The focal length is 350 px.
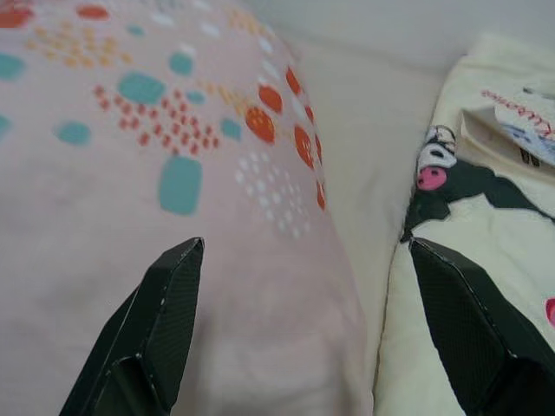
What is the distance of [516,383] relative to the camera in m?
0.068

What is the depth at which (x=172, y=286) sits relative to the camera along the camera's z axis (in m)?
0.083

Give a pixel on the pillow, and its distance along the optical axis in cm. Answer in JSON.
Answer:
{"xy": [131, 173], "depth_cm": 18.2}

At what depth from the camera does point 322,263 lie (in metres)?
0.236

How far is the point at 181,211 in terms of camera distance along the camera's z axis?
0.185m

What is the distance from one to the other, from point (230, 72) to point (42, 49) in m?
0.125

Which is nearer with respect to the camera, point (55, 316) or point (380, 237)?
point (55, 316)

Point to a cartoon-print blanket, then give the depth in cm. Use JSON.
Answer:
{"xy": [486, 225], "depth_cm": 38.7}

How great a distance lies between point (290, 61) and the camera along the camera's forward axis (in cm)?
37.4

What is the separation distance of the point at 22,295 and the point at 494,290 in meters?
0.168

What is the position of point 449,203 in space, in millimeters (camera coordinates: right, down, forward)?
(202, -2, 414)

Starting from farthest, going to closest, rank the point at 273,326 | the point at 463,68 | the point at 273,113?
the point at 463,68 > the point at 273,113 > the point at 273,326

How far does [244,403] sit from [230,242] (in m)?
0.079

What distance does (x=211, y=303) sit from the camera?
174 mm

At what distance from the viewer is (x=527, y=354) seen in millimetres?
65

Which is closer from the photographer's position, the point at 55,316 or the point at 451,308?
the point at 451,308

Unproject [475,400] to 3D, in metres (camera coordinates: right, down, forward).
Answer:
(0.043, 0.042, 0.076)

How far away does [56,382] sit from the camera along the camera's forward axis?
5.61 inches

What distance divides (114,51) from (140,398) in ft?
0.751
